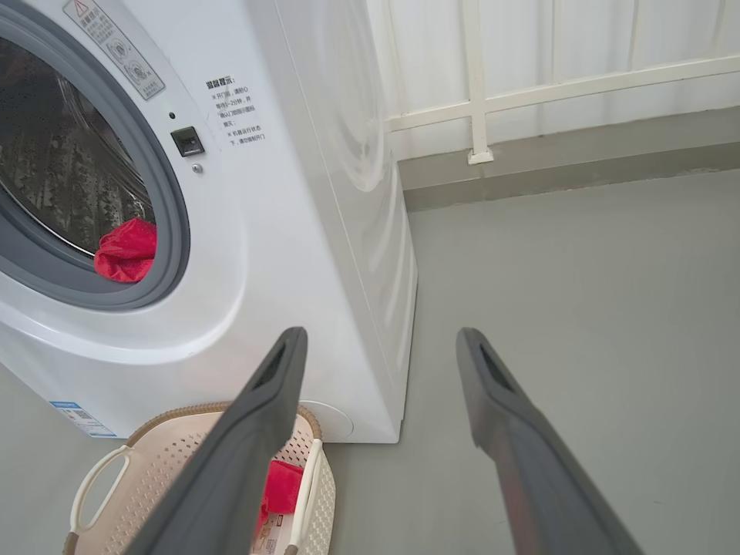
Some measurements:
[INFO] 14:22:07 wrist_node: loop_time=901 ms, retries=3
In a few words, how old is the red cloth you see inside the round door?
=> Can't tell from the photo.
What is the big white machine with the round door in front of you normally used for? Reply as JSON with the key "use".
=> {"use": "washing clothes"}
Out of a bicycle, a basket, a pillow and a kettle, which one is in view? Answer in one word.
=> Basket
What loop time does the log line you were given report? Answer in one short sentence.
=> The log line reports a loop time of 901 ms.
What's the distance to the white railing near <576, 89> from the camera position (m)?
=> roughly 1.138 m
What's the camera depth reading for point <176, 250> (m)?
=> roughly 0.408 m
